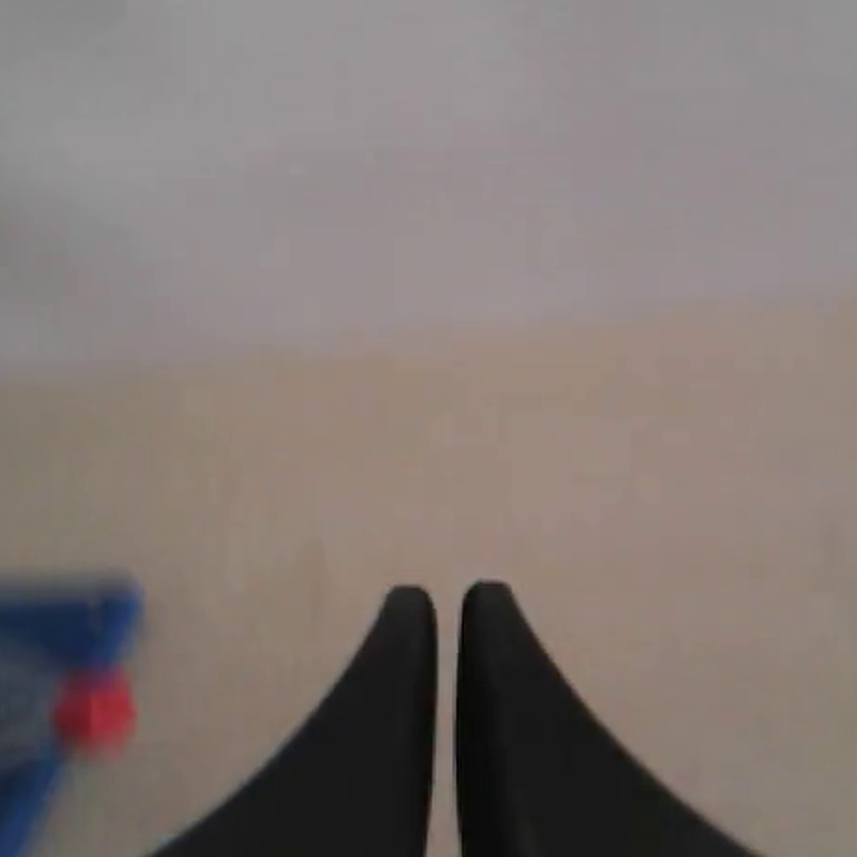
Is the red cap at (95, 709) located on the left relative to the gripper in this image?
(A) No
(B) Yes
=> (B)
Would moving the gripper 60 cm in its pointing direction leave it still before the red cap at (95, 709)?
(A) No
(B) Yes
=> (A)
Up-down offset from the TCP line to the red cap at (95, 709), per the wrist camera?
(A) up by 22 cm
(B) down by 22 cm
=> (B)
